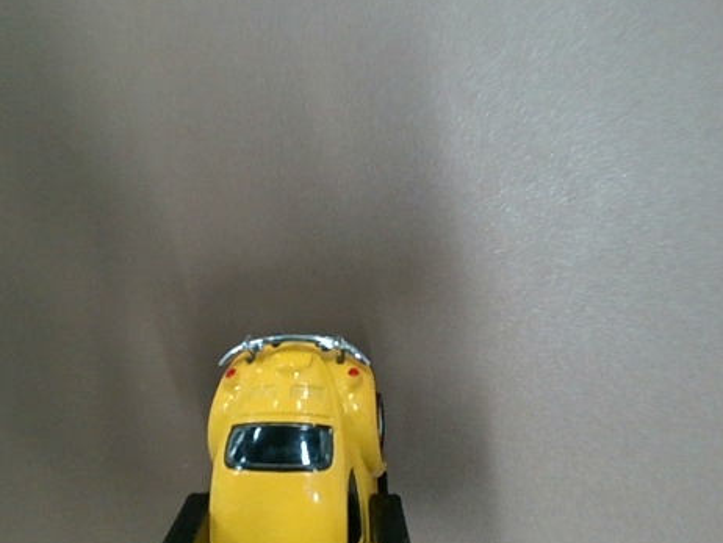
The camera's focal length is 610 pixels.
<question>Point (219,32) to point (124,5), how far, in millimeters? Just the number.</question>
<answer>28</answer>
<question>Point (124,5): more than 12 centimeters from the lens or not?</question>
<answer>Yes.</answer>
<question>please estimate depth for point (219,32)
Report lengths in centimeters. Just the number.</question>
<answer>16.7</answer>
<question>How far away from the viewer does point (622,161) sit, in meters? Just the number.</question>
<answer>0.164</answer>
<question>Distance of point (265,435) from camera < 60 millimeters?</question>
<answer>No.</answer>
